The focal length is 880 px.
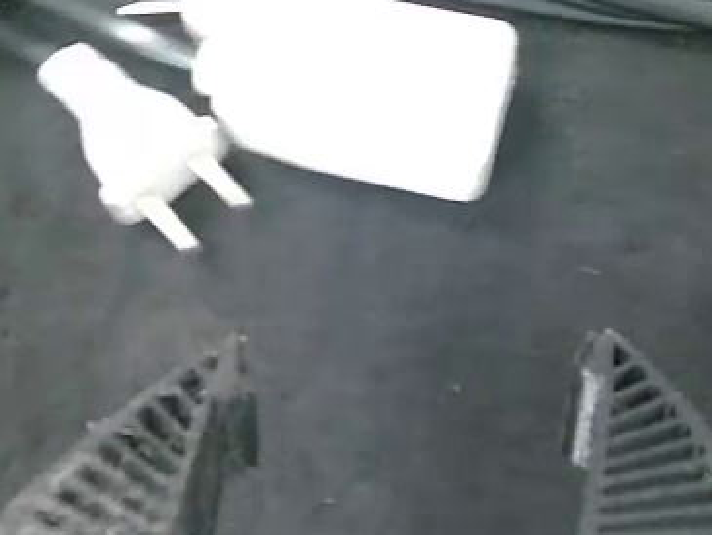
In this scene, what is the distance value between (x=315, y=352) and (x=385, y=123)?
4.5 centimetres

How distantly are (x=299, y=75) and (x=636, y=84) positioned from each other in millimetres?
67

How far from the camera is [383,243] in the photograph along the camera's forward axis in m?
0.172

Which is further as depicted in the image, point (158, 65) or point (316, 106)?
point (158, 65)

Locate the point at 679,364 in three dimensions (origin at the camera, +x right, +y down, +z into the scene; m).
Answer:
(0.058, 0.017, 0.162)

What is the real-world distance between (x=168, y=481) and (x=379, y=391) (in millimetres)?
69

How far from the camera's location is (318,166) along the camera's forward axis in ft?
0.569

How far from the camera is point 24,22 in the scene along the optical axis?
191mm

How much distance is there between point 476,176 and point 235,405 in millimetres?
70

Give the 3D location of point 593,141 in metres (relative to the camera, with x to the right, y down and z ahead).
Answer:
(0.046, -0.025, 0.174)

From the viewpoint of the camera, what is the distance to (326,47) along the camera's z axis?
165mm

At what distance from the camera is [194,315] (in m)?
0.172

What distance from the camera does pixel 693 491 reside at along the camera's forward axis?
0.327 ft

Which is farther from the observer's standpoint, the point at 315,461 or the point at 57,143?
the point at 57,143

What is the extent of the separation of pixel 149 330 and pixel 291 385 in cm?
3.0

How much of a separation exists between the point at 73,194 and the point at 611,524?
0.418 ft

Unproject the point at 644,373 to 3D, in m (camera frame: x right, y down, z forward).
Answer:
(0.039, 0.014, 0.121)

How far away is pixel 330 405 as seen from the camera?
0.165m

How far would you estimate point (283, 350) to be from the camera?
169mm

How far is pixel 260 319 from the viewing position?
0.171 m
